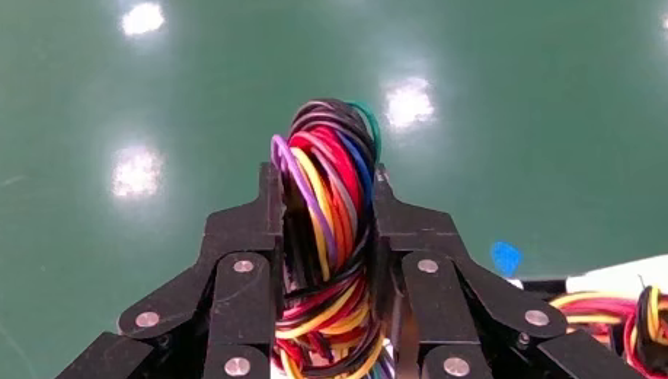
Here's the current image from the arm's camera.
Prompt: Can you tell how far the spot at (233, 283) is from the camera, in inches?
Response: roughly 4.3 in

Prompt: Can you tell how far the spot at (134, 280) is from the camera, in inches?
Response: roughly 13.5 in

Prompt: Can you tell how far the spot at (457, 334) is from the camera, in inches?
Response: roughly 3.9 in

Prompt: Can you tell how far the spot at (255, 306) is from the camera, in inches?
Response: roughly 4.0 in

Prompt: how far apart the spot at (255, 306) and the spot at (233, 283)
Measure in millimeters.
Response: roughly 8 mm

